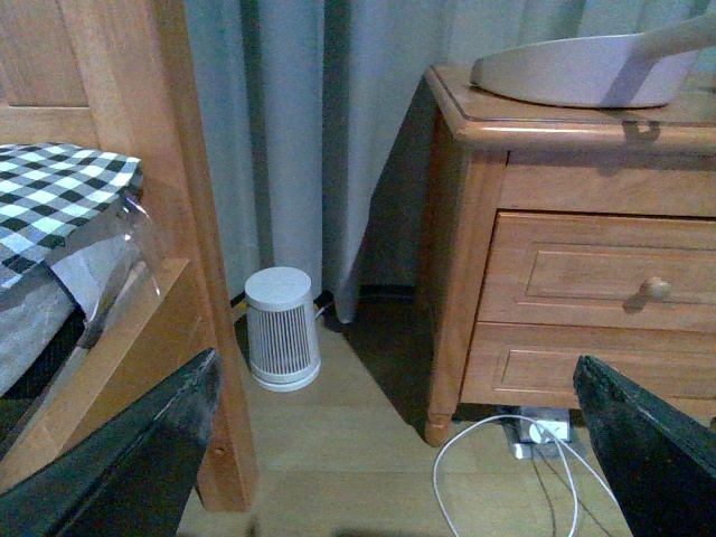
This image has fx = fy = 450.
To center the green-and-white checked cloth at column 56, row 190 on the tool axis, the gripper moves 20.7 cm left and 2.8 cm down.
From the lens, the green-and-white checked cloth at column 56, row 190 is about 29.1 cm away.
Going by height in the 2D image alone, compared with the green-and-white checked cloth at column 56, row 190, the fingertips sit lower.
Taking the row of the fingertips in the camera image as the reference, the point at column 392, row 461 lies below it.
